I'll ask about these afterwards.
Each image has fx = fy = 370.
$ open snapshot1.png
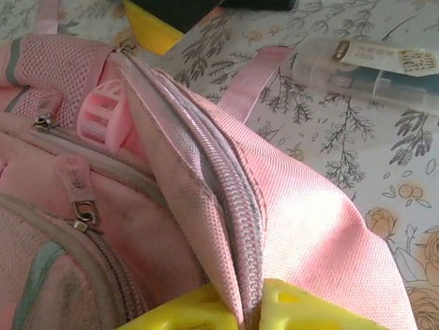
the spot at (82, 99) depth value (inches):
8.5
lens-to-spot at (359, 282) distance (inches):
4.2
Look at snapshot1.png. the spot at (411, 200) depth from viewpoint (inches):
8.3
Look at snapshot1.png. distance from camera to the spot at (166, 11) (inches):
7.1
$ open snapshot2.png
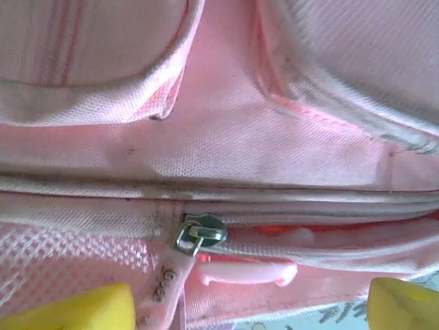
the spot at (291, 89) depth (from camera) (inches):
4.1
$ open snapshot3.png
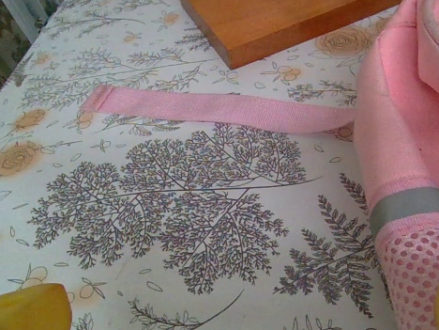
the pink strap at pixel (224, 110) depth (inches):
9.4
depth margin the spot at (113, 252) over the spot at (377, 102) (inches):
1.6
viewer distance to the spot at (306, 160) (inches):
7.8
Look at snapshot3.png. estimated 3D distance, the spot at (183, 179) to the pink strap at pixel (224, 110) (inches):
2.3
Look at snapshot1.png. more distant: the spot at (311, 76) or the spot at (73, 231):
spot at (311, 76)
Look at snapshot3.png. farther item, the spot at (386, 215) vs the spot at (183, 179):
spot at (183, 179)
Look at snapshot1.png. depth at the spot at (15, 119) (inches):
8.9
